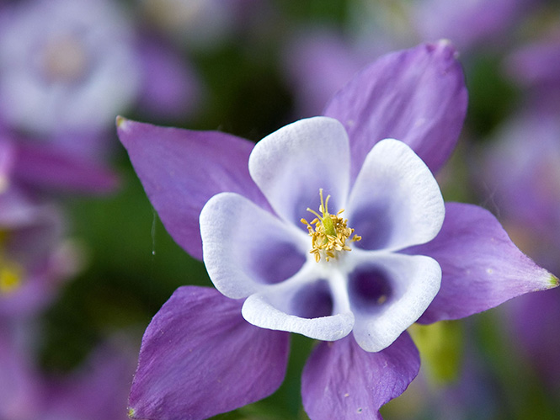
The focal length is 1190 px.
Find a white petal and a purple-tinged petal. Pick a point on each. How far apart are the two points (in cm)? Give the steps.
White petal: pixel (395, 199), depth ≈ 18.3 cm
Purple-tinged petal: pixel (205, 358), depth ≈ 17.2 cm
Gap in the image plane ≈ 3.7 cm
Depth gap = 18.3 - 17.2 = 1.1 cm
Distance = √(gap in the image plane² + depth gap²) = √(3.7² + 1.1²) = 3.9 cm
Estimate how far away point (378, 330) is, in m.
0.170
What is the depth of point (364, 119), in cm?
18.7
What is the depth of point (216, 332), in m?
0.174
